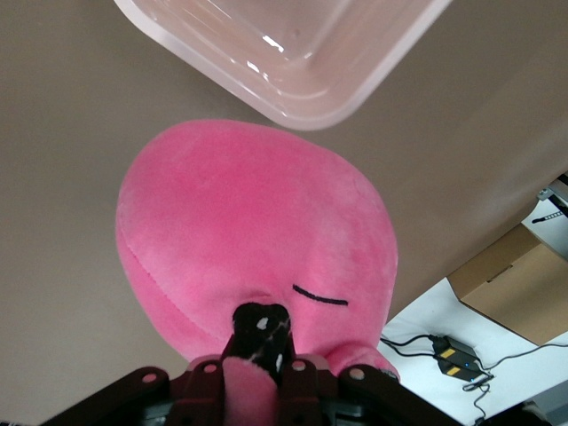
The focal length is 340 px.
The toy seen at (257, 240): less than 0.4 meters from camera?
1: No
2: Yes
2
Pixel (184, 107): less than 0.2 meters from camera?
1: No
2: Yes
1
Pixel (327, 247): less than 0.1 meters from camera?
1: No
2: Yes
1
